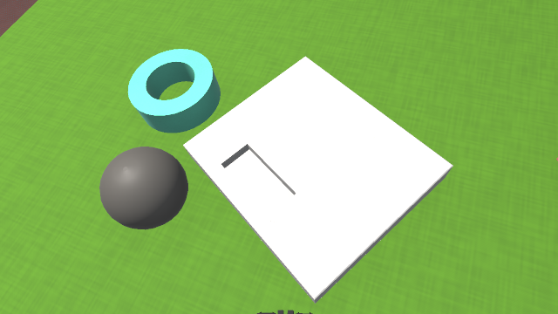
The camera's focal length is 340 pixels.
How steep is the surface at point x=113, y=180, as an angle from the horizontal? 21°
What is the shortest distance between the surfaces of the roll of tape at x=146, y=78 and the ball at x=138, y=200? 3 centimetres
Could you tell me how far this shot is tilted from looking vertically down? 30°
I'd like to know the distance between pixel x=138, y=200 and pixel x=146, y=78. 10 centimetres
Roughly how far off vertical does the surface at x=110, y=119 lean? 90°
